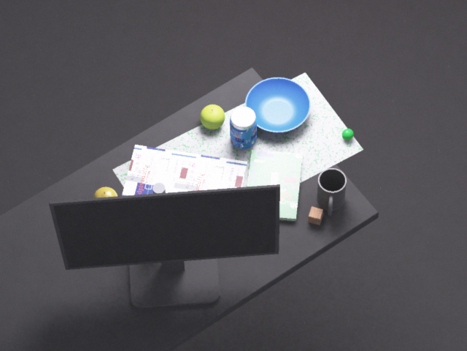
measured depth of the mug at (331, 189) - 3.65 m.
the jar at (243, 128) z-depth - 3.63 m.
depth to the bowl at (279, 104) - 3.78 m.
pixel (164, 287) observed depth - 3.50 m.
